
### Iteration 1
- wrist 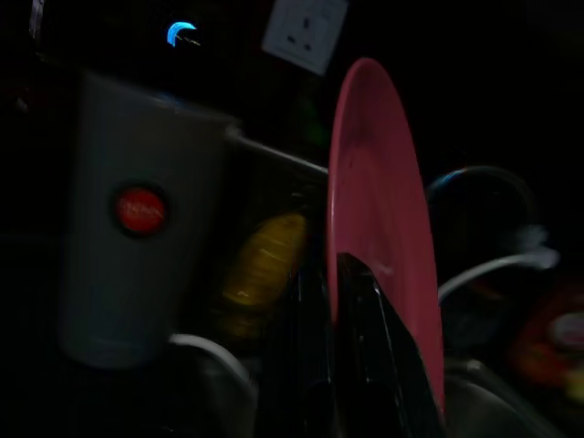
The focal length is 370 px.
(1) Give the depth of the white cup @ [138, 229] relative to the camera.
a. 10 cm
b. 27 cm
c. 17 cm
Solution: b. 27 cm
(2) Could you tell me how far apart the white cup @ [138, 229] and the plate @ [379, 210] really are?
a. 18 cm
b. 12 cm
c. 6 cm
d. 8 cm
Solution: a. 18 cm
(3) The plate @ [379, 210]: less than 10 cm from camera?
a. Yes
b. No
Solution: b. No
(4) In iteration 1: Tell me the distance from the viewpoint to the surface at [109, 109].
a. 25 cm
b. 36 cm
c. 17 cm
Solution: a. 25 cm
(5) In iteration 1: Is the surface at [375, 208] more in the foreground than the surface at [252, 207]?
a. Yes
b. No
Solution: a. Yes

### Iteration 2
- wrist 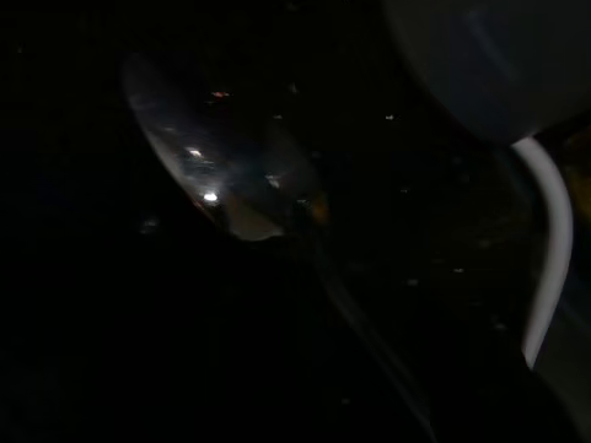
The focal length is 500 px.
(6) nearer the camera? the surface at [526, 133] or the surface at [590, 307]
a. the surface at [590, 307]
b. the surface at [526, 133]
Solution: b. the surface at [526, 133]
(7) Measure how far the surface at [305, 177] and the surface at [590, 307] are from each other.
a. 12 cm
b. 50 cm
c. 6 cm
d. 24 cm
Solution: d. 24 cm
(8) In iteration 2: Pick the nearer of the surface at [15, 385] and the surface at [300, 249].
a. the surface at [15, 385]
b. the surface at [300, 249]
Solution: a. the surface at [15, 385]

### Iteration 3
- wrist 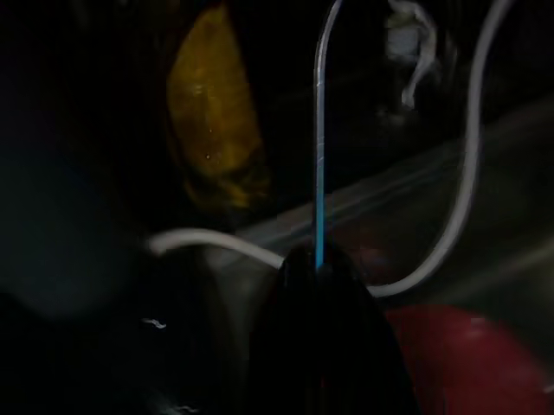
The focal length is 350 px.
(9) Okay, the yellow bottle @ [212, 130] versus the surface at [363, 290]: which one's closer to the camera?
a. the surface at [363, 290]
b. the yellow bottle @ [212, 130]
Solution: a. the surface at [363, 290]
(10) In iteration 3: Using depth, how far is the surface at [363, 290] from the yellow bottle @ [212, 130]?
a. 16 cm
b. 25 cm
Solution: b. 25 cm

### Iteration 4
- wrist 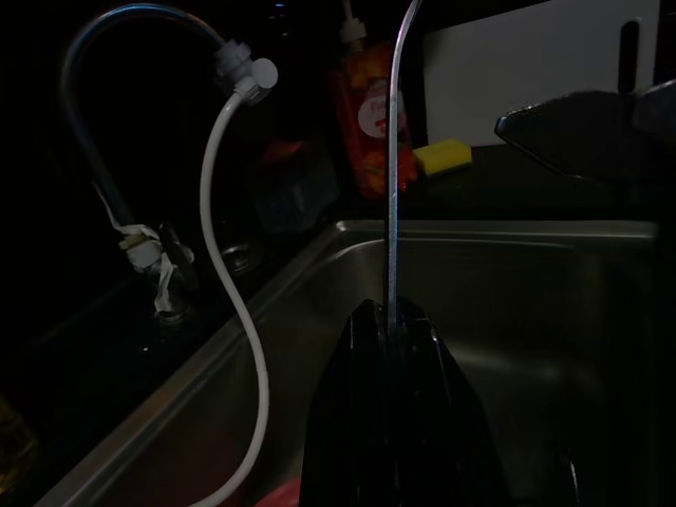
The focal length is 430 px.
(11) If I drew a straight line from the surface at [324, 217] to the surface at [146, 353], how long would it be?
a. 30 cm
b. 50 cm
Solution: a. 30 cm
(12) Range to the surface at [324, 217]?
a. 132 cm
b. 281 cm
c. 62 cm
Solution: c. 62 cm
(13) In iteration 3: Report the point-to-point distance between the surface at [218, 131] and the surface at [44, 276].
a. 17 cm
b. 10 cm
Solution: a. 17 cm
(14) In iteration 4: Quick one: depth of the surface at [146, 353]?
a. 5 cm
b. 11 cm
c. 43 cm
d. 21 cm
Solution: c. 43 cm
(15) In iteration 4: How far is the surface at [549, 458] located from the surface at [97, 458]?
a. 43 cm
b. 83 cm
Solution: a. 43 cm
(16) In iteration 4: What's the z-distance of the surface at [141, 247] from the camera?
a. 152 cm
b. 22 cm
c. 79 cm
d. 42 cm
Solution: d. 42 cm
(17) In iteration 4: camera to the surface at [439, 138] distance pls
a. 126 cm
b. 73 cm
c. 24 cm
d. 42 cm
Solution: b. 73 cm
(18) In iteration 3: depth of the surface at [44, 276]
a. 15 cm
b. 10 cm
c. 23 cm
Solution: c. 23 cm
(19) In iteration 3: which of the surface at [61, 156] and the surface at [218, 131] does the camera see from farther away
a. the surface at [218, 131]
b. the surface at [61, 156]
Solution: a. the surface at [218, 131]
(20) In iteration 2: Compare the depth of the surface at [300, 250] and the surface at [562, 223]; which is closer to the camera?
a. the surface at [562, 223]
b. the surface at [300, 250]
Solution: b. the surface at [300, 250]
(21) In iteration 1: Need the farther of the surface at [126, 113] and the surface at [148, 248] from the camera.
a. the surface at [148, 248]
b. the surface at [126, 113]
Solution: a. the surface at [148, 248]
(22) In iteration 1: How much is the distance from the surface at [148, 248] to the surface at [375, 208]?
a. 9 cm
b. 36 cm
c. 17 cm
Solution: c. 17 cm
